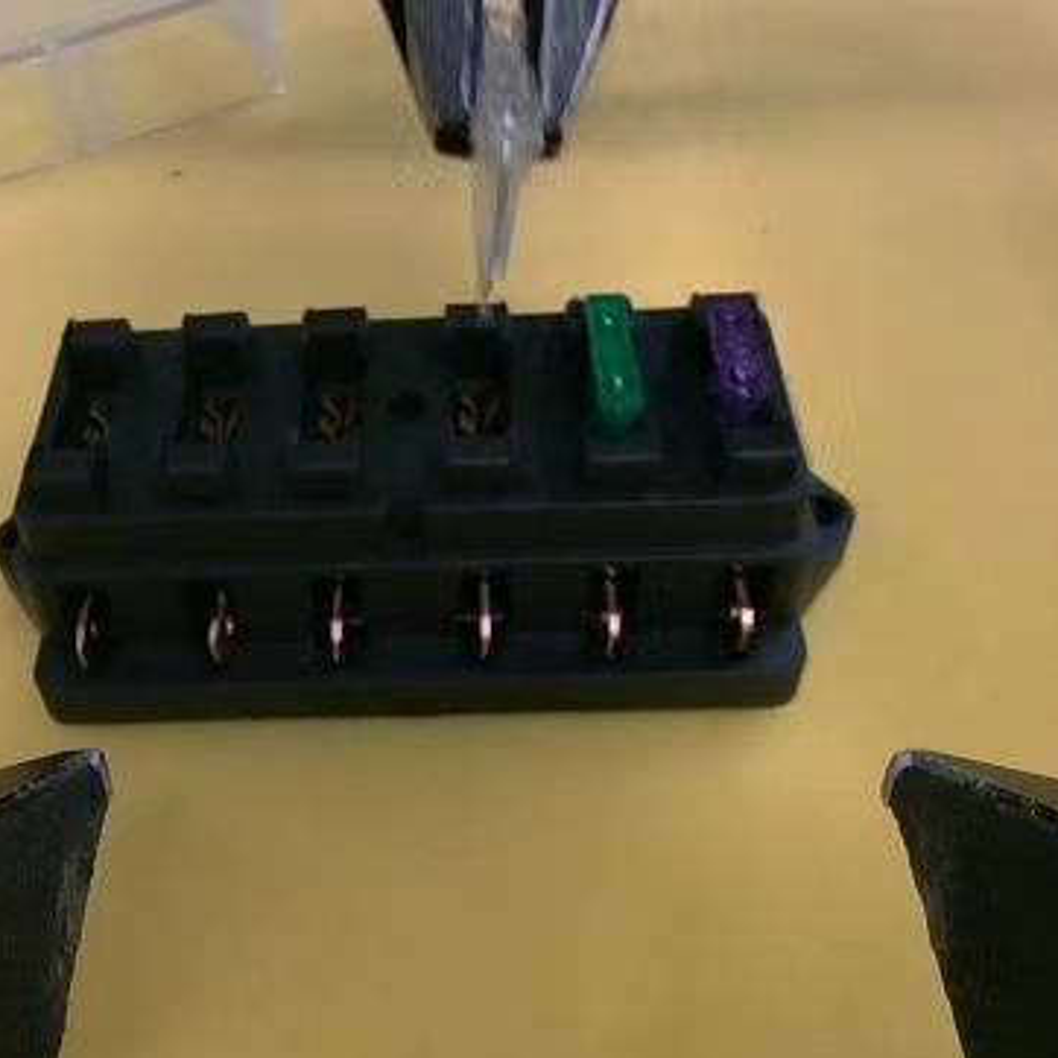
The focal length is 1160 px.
the fuse box aperture needed (cm): 5.0
the fuse box long side (cm): 10.2
